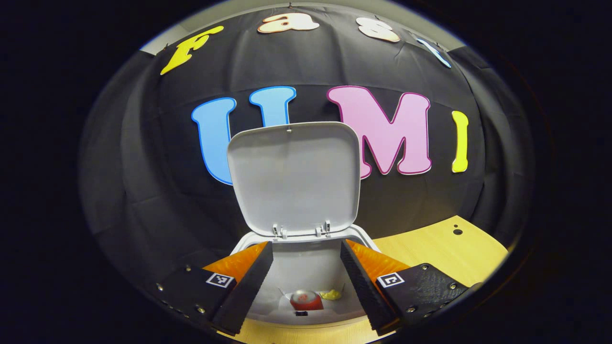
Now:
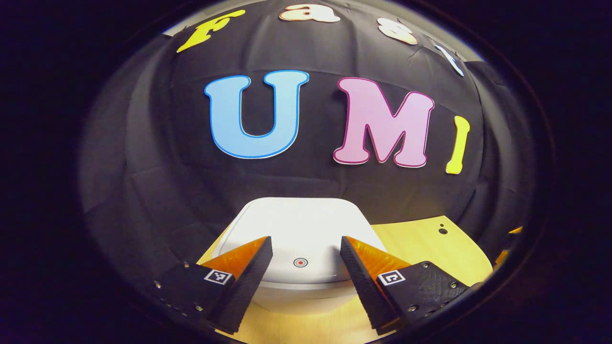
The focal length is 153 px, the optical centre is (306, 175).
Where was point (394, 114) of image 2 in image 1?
[390, 121]
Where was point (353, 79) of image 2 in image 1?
[342, 88]
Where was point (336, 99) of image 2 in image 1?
[327, 112]
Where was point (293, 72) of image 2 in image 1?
[279, 89]
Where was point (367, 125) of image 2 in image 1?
[364, 136]
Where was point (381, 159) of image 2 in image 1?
[384, 171]
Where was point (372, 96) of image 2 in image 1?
[365, 104]
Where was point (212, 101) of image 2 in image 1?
[200, 127]
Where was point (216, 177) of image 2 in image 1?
[215, 205]
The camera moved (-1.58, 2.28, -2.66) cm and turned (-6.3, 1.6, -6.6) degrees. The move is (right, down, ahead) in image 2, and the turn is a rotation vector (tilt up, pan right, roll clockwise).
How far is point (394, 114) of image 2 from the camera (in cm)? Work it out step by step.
Match in image 1: (390, 121)
Lens distortion: too large to triangulate
Depth by eye ≈ 39.7 cm
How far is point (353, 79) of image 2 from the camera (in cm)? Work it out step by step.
Match in image 1: (342, 88)
Lens distortion: too large to triangulate
Depth by eye ≈ 36.9 cm
